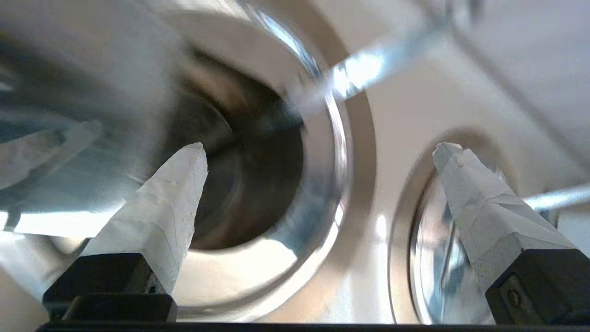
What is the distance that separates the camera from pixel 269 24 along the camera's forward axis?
22.6cm

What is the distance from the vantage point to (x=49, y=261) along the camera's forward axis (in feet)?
0.525

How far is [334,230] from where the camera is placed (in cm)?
27.4

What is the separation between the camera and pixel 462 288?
1.264ft

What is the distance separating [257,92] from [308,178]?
0.084 m

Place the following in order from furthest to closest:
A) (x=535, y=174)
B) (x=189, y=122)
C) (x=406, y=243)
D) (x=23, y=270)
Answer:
(x=535, y=174), (x=406, y=243), (x=189, y=122), (x=23, y=270)

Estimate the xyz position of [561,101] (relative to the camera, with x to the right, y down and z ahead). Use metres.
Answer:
(0.368, -0.096, 0.412)

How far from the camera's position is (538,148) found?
48.9 centimetres

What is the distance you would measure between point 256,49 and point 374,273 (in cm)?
23.9

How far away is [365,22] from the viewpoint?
283mm

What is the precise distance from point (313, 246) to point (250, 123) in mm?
119

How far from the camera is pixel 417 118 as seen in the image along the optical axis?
0.338m

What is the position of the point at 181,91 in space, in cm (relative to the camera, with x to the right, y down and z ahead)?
(-8.0, -5.5, 20.9)

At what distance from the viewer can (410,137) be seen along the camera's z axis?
0.333 metres

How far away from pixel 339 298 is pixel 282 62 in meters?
0.217

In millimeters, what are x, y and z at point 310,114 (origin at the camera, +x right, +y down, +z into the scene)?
(13, -48, 259)

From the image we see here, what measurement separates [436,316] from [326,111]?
281 millimetres

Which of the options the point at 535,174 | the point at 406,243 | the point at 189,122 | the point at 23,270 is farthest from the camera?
the point at 535,174

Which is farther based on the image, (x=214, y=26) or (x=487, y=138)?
(x=487, y=138)

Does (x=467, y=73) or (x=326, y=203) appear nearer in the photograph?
(x=326, y=203)

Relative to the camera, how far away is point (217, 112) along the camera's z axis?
225mm

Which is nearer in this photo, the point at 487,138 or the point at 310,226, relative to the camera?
the point at 310,226

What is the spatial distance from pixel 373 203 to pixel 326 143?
84 millimetres
